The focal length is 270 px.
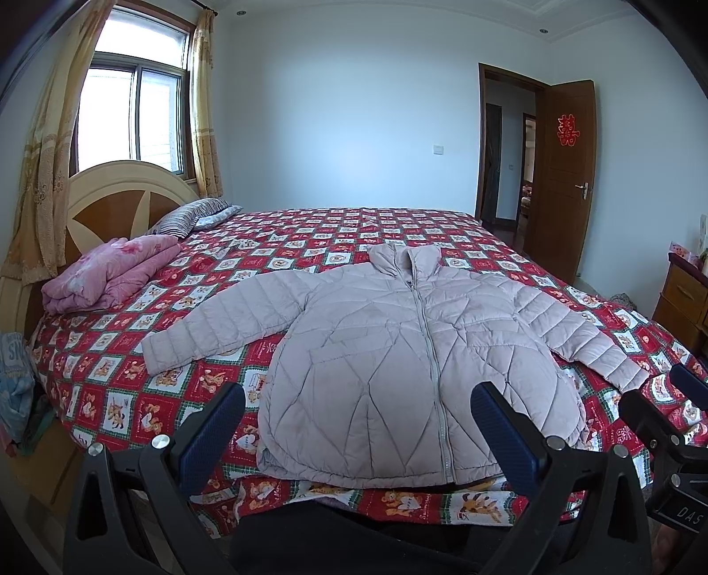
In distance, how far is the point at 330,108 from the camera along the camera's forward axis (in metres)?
1.961

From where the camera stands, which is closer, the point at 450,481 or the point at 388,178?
the point at 450,481

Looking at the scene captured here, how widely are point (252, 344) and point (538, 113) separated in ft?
10.627

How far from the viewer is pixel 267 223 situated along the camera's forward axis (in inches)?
53.42

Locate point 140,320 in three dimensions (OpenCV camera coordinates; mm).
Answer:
(-544, 38, 528)

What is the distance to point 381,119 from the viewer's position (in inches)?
79.09

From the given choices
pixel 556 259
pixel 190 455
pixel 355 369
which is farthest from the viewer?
pixel 556 259

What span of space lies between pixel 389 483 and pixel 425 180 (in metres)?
2.492

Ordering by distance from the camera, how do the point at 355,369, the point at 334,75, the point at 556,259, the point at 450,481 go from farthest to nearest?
1. the point at 556,259
2. the point at 334,75
3. the point at 355,369
4. the point at 450,481

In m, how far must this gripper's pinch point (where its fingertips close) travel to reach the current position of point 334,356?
0.271

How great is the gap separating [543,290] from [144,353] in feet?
3.206

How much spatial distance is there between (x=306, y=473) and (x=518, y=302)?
535 millimetres

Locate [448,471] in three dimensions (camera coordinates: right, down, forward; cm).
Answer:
(11.1, 20.1, 27.2)

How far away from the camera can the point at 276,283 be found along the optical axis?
1.877 feet

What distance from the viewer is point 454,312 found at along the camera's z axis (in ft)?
1.563

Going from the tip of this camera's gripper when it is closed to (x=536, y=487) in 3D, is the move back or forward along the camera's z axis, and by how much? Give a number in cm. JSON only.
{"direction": "back", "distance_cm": 8.0}

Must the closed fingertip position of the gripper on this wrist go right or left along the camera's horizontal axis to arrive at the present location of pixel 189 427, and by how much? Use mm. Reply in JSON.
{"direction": "left", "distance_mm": 55}

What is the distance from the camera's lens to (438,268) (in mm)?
725

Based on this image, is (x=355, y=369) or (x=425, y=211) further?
(x=425, y=211)

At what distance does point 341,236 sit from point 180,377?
0.826 meters

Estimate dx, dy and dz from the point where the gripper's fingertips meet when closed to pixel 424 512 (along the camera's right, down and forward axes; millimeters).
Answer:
(72, 186, 92)

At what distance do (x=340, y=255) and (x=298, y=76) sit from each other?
2180 millimetres

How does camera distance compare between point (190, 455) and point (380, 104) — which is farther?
point (380, 104)

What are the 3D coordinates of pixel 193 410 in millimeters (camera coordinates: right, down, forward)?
(-244, 157, 332)

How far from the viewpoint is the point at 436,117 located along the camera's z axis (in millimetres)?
1964

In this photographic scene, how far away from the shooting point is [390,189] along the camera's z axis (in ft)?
7.651

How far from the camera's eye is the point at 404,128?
2045mm
